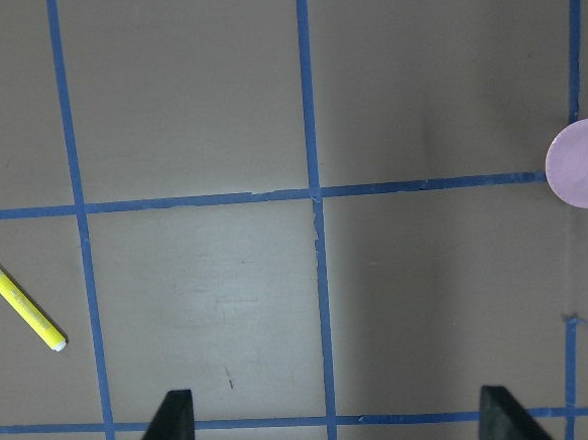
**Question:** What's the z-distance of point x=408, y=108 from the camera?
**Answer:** 17.5 inches

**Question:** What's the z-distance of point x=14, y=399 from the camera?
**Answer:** 20.2 inches

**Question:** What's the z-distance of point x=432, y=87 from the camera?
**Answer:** 17.3 inches

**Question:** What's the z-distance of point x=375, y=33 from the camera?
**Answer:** 17.3 inches

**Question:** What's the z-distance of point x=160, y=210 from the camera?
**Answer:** 18.7 inches

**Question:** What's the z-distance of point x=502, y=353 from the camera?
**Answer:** 18.3 inches

